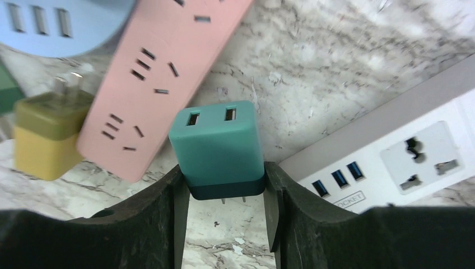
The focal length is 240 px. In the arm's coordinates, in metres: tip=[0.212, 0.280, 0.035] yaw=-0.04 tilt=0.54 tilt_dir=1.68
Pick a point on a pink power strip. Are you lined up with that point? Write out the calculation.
Pink power strip: at (178, 31)
Where the gripper would land: (228, 166)
Error right in the picture ≈ -0.022 m
Error up in the picture ≈ 0.076 m
Picture right, in the arm's axes = (cos(yaw), sin(yaw)) = (cos(-0.04), sin(-0.04)) = (0.999, -0.040)
Picture up, in the arm's axes = (-sin(yaw), cos(yaw)) = (0.040, 0.999)
Move = error right × picture right + error up × picture up = -0.022 × (0.999, -0.040) + 0.076 × (0.040, 0.999) = (-0.019, 0.077) m
Target = tip + move = (0.212, 0.280) + (-0.019, 0.077) = (0.193, 0.357) m
Distance to move = √((-0.019)² + 0.077²) = 0.079 m
Lined up (within 0.02 m)? 0.079 ≥ 0.02, so no
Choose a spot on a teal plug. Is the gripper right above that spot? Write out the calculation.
Teal plug: at (213, 135)
Where the gripper would land: (228, 166)
Error right in the picture ≈ -0.002 m
Error up in the picture ≈ 0.032 m
Picture right, in the arm's axes = (cos(yaw), sin(yaw)) = (cos(-0.04), sin(-0.04)) = (0.999, -0.040)
Picture up, in the arm's axes = (-sin(yaw), cos(yaw)) = (0.040, 0.999)
Move = error right × picture right + error up × picture up = -0.002 × (0.999, -0.040) + 0.032 × (0.040, 0.999) = (-0.001, 0.032) m
Target = tip + move = (0.212, 0.280) + (-0.001, 0.032) = (0.211, 0.312) m
Distance to move = √((-0.001)² + 0.032²) = 0.032 m
Lined up (within 0.02 m)? 0.032 ≥ 0.02, so no
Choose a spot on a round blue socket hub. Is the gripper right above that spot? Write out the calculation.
Round blue socket hub: at (50, 28)
Where the gripper would land: (228, 166)
Error right in the picture ≈ -0.086 m
Error up in the picture ≈ 0.078 m
Picture right, in the arm's axes = (cos(yaw), sin(yaw)) = (cos(-0.04), sin(-0.04)) = (0.999, -0.040)
Picture up, in the arm's axes = (-sin(yaw), cos(yaw)) = (0.040, 0.999)
Move = error right × picture right + error up × picture up = -0.086 × (0.999, -0.040) + 0.078 × (0.040, 0.999) = (-0.083, 0.081) m
Target = tip + move = (0.212, 0.280) + (-0.083, 0.081) = (0.129, 0.361) m
Distance to move = √((-0.083)² + 0.081²) = 0.116 m
Lined up (within 0.02 m)? 0.116 ≥ 0.02, so no
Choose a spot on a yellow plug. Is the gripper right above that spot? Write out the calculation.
Yellow plug: at (51, 112)
Where the gripper would land: (228, 166)
Error right in the picture ≈ -0.094 m
Error up in the picture ≈ 0.036 m
Picture right, in the arm's axes = (cos(yaw), sin(yaw)) = (cos(-0.04), sin(-0.04)) = (0.999, -0.040)
Picture up, in the arm's axes = (-sin(yaw), cos(yaw)) = (0.040, 0.999)
Move = error right × picture right + error up × picture up = -0.094 × (0.999, -0.040) + 0.036 × (0.040, 0.999) = (-0.092, 0.040) m
Target = tip + move = (0.212, 0.280) + (-0.092, 0.040) = (0.120, 0.320) m
Distance to move = √((-0.092)² + 0.040²) = 0.100 m
Lined up (within 0.02 m)? 0.100 ≥ 0.02, so no
